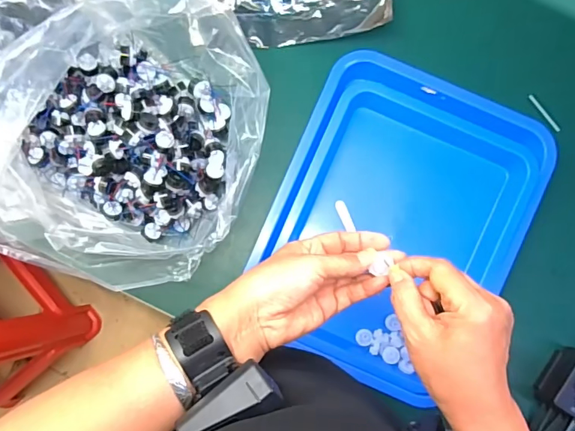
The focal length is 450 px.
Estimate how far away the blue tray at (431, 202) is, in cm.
56.8
